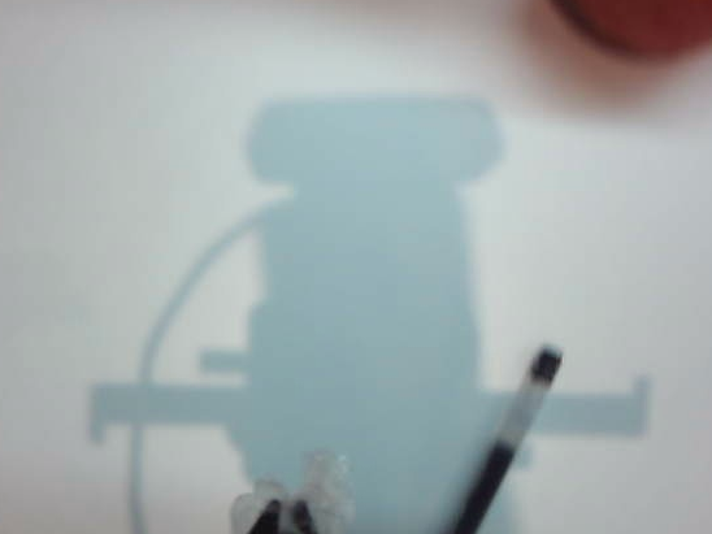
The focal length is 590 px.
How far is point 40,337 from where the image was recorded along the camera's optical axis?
0.214m

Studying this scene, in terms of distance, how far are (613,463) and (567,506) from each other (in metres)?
0.022

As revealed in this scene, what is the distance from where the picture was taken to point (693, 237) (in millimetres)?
204

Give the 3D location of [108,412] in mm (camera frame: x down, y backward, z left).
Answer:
(53, -212, 90)

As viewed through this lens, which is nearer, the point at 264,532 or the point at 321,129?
the point at 264,532

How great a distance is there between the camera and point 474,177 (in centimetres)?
20.9

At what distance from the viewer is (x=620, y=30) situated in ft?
0.632

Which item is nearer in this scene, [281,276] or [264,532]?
[264,532]

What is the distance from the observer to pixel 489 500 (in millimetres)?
204

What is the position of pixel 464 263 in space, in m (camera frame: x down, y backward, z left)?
(-0.001, -0.208, -0.038)

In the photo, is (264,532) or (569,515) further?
(569,515)

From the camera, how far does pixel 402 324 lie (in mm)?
208

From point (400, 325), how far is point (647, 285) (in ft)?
0.278

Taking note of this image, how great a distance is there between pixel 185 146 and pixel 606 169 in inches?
5.85

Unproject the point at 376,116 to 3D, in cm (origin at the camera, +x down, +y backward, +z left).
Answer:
(-5.4, -21.2, -0.7)

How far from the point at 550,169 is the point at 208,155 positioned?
0.397ft

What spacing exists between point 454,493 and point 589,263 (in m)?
0.092

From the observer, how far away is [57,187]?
0.712ft

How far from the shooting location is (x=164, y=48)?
0.218 m

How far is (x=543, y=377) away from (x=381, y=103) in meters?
0.111

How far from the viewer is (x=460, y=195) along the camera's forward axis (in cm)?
20.9
